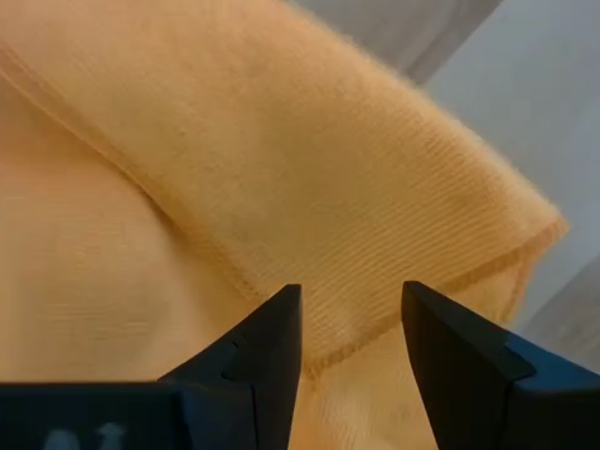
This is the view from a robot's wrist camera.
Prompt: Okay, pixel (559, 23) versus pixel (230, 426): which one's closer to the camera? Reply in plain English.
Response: Pixel (230, 426), by the look of it.

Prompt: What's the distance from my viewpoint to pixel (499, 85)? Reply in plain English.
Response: Approximately 4.8 inches.

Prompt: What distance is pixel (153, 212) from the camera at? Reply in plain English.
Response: Its depth is about 4.8 inches.

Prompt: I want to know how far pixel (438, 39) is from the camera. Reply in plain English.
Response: Somewhere near 4.6 inches.

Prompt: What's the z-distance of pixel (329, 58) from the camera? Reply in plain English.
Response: It's 4.2 inches away.

